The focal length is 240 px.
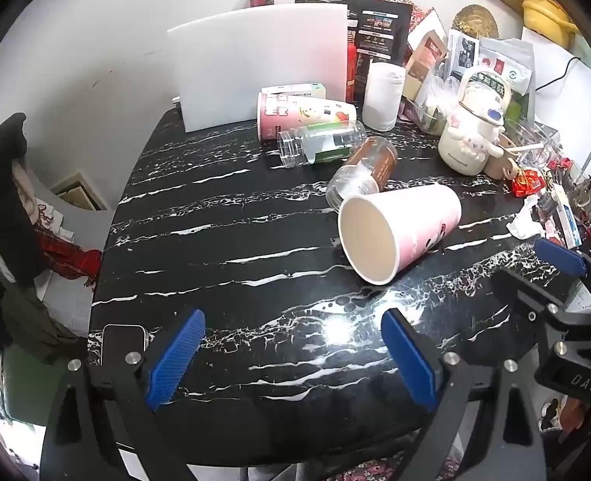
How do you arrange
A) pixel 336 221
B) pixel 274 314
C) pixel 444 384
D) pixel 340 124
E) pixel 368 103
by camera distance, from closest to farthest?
1. pixel 444 384
2. pixel 274 314
3. pixel 336 221
4. pixel 340 124
5. pixel 368 103

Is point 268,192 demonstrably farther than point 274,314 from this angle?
Yes

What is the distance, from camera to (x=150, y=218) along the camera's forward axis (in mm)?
302

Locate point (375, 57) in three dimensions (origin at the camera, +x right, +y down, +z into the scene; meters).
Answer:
(0.173, -0.393, 0.375)

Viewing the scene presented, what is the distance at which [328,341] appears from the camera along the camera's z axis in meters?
0.206

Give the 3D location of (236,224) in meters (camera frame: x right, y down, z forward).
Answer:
(-0.073, -0.020, 0.287)

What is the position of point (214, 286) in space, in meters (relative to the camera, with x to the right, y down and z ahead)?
(-0.087, 0.050, 0.241)

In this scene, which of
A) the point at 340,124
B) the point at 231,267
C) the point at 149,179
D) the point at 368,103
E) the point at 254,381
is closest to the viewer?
the point at 254,381

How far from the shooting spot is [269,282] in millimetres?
243

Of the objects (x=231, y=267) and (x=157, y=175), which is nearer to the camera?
(x=231, y=267)

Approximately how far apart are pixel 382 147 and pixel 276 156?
0.170 m

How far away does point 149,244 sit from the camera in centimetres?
27.5

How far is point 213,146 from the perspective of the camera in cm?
39.6

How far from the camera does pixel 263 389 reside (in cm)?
18.2

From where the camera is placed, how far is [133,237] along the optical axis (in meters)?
0.283

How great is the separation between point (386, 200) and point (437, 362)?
5.78 inches

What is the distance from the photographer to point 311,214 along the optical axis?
292 millimetres

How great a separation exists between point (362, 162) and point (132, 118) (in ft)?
2.310

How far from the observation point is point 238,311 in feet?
0.740

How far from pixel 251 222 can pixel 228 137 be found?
0.224 m

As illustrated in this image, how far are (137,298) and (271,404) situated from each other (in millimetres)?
193

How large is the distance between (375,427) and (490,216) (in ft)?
1.136

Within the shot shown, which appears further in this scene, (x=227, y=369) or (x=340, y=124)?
(x=340, y=124)
